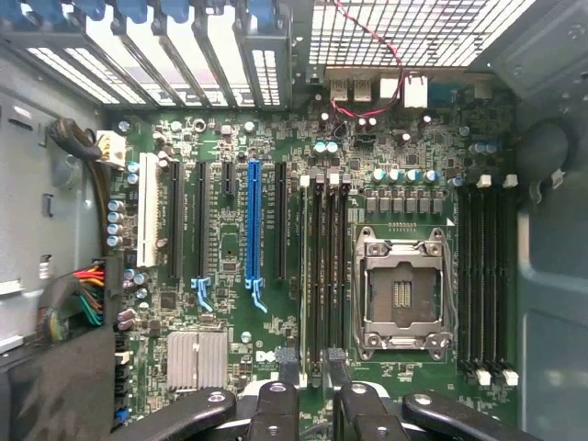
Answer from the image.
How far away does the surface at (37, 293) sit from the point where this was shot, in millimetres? 217 mm.
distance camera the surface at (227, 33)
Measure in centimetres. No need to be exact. 18 cm.
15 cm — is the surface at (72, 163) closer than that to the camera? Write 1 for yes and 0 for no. 0
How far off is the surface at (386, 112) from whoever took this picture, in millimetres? 287 mm.
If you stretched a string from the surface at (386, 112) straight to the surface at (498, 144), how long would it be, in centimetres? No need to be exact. 9 cm.
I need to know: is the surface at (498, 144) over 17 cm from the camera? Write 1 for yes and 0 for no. 1
